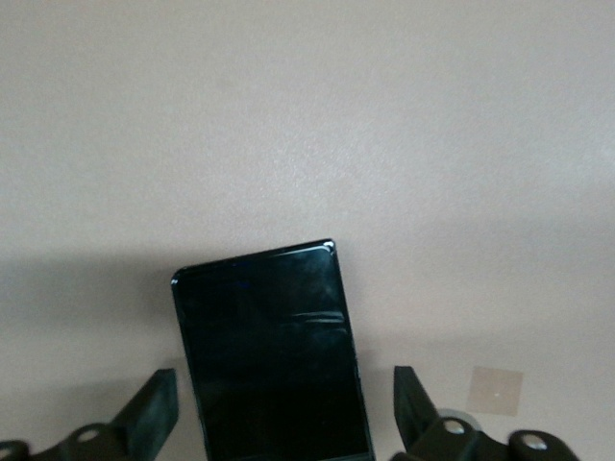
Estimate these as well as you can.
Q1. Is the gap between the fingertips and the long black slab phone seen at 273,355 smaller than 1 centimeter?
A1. no

